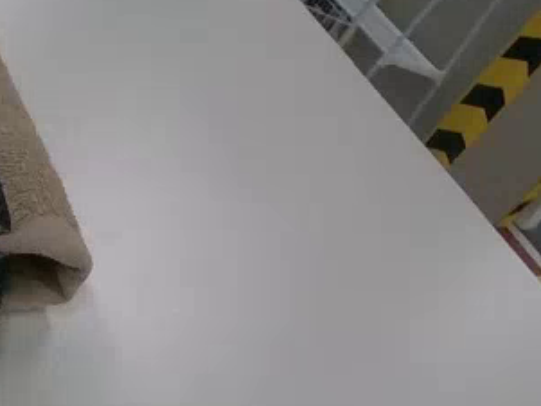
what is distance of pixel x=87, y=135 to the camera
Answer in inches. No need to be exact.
It's 12 in away.
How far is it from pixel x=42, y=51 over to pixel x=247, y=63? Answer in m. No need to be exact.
It comes to 0.16 m.
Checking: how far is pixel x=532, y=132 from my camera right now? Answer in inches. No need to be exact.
Somewhere near 100 in.
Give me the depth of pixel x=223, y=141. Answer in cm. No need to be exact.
The camera is 38 cm from pixel x=223, y=141.
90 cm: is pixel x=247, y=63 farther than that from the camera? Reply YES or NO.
NO
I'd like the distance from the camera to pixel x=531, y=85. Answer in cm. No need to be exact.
Around 230 cm.
